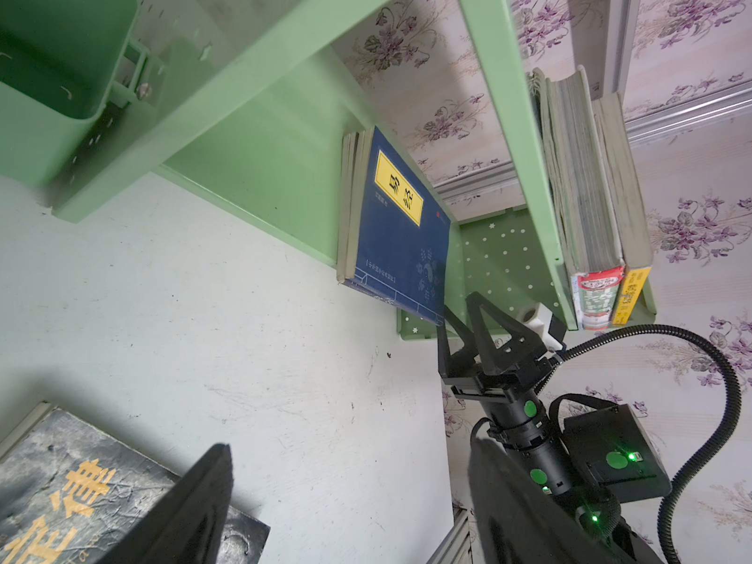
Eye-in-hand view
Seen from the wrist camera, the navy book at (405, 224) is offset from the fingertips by 5 centimeters right.
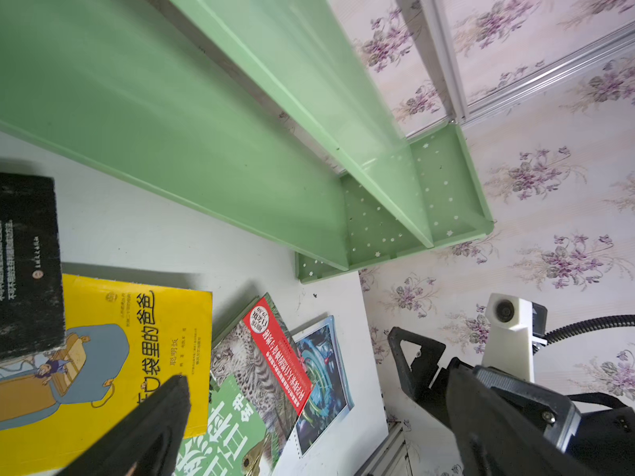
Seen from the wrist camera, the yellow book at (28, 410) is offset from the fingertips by 23 centimeters left.
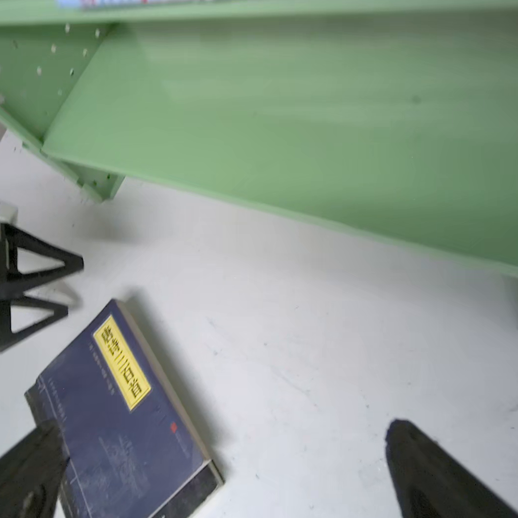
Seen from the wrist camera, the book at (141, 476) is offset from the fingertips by 7 centimeters left.
